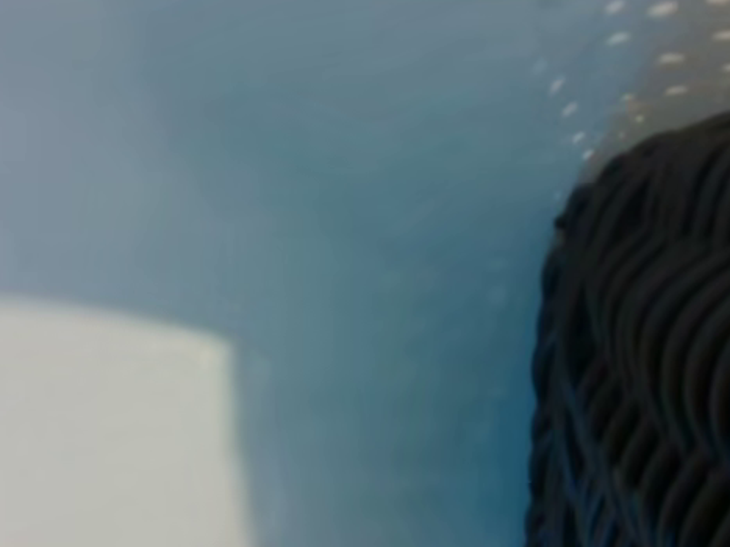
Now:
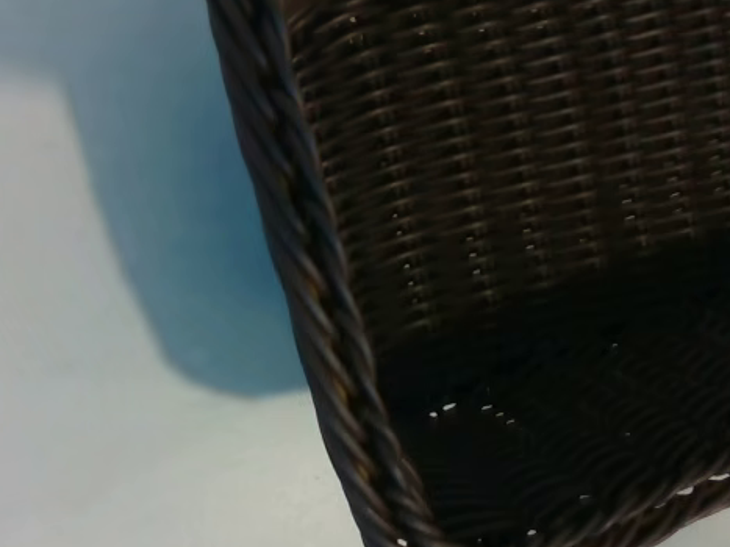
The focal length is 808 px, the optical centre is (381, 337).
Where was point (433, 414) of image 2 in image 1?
out of view
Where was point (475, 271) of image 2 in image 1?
out of view
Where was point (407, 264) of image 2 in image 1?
out of view
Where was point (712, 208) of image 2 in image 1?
out of view
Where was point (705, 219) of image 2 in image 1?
out of view
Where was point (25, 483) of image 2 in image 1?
out of view
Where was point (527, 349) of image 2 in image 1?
out of view
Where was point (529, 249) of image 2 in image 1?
out of view
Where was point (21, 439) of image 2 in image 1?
out of view
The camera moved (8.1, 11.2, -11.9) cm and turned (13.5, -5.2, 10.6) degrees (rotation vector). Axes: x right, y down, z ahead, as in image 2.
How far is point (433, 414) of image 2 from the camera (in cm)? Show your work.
Match in image 1: out of view, so can't triangulate
Depth ≈ 21.4 cm
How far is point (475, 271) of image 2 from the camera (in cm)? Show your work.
Match in image 1: out of view, so can't triangulate
Depth ≈ 21.4 cm
